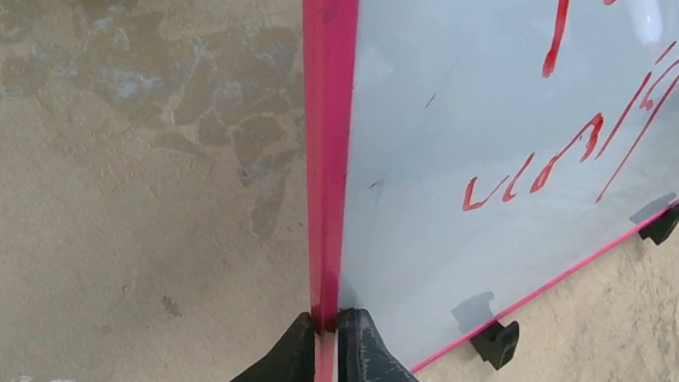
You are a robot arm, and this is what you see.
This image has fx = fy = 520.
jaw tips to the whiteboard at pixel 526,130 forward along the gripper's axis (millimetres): 17
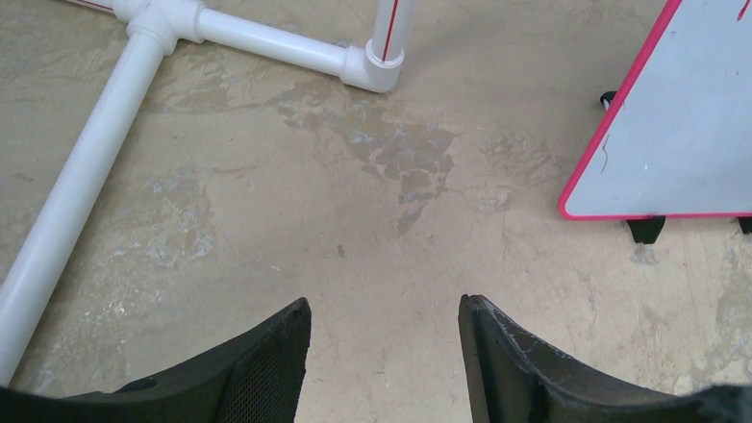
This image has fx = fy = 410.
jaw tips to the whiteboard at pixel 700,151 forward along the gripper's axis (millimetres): 199
